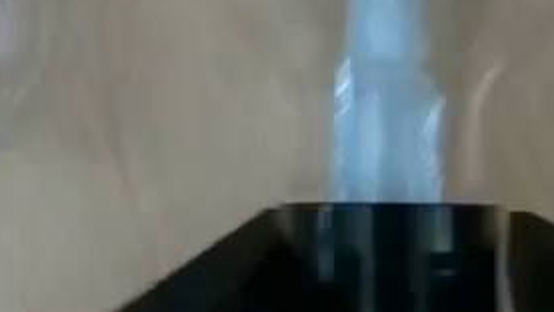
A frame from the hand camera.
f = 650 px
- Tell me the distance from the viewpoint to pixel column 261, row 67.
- ~13.5 cm.
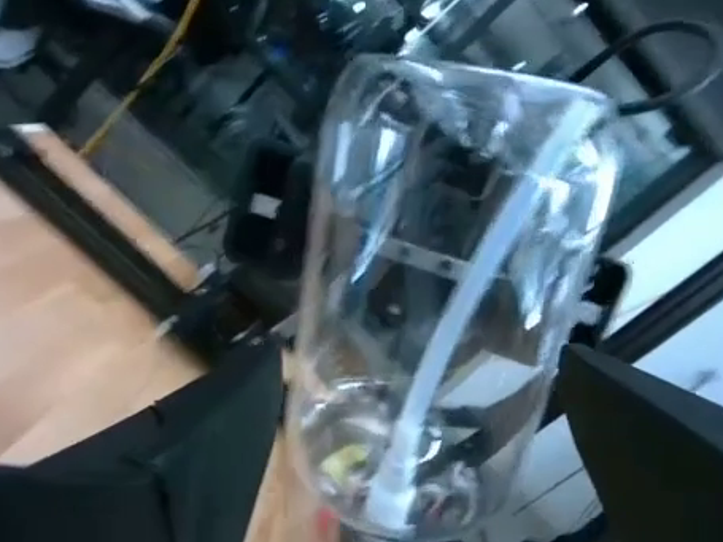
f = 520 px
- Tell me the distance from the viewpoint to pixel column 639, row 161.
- ~327.9 cm.
